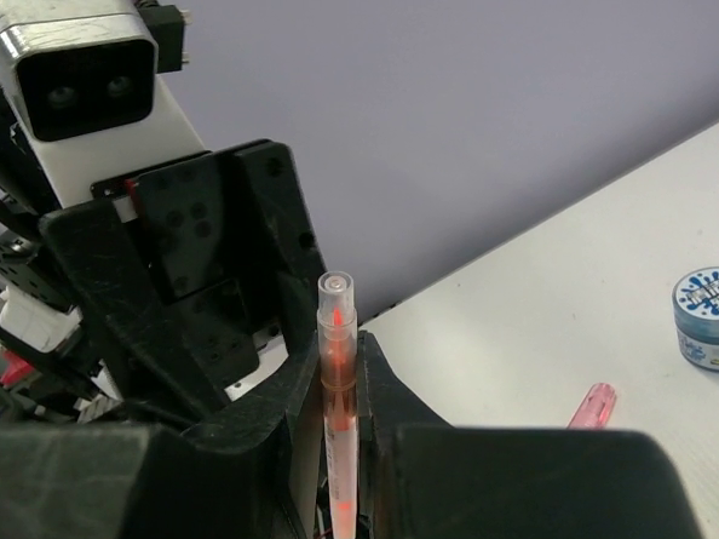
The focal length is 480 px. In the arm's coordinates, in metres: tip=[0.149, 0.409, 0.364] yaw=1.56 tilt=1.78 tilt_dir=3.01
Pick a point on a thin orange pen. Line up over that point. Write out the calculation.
Thin orange pen: pixel (338, 313)
Going straight down, the gripper lands: below the image
Gap right in the image: about 0.015 m
Gap up in the image: about -0.020 m (as if seen from straight overhead; perspective puts the point's pixel above the landing spot)
Image right, in the arm's axes = (cos(yaw), sin(yaw)) = (cos(1.56), sin(1.56)) = (0.011, 1.000)
Image up, in the arm's axes = (-sin(yaw), cos(yaw)) = (-1.000, 0.011)
Move = gap right * image right + gap up * image up = 0.015 * (0.011, 1.000) + (-0.020) * (-1.000, 0.011) = (0.020, 0.015) m
New position = tip + move = (0.149, 0.409) + (0.020, 0.015) = (0.169, 0.424) m
Distance to move = sqrt(0.020^2 + 0.015^2) = 0.025 m
Already lined up (within 0.02 m)? 0.025 >= 0.02, so no
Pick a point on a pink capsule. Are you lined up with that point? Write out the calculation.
Pink capsule: pixel (591, 407)
Going straight down, the gripper lands: below the image
Gap right in the image: about 0.074 m
Gap up in the image: about 0.179 m
Image right, in the arm's axes = (cos(yaw), sin(yaw)) = (cos(1.56), sin(1.56)) = (0.011, 1.000)
Image up, in the arm's axes = (-sin(yaw), cos(yaw)) = (-1.000, 0.011)
Move = gap right * image right + gap up * image up = 0.074 * (0.011, 1.000) + 0.179 * (-1.000, 0.011) = (-0.178, 0.076) m
New position = tip + move = (0.149, 0.409) + (-0.178, 0.076) = (-0.029, 0.485) m
Distance to move = sqrt((-0.178)^2 + 0.076^2) = 0.194 m
Lined up (within 0.02 m)? 0.194 >= 0.02, so no
